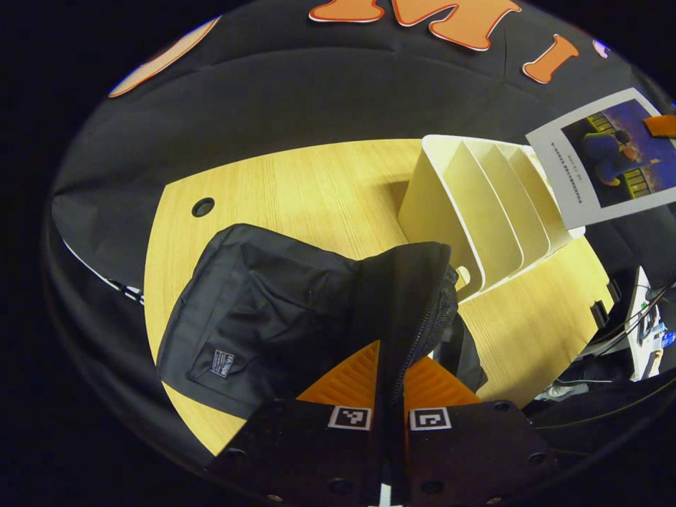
Prompt: Could you figure out which of the wooden table located at (300, 187) and the black schoolbag located at (271, 309) is farther away? Format: JSON
Response: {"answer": "wooden table"}

Prompt: How far does the camera sit from the surface at (546, 372)? (Unit: inches) Format: JSON
Response: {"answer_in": 10.0}

Prompt: Compute the depth of the surface at (208, 374) in camera coordinates. (Unit: inches) Format: JSON
Response: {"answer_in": 9.6}

Prompt: Could you work out the distance between the black schoolbag located at (271, 309) and the wooden table located at (300, 187)? (Unit: inches) Format: JSON
Response: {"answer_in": 11.7}

Prompt: camera to the surface at (346, 269) distance pls
(Unit: inches) Format: JSON
Response: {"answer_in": 13.0}

Prompt: From this vantage point, how far off is the surface at (472, 209)? (Unit: inches) Format: JSON
Response: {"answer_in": 12.3}

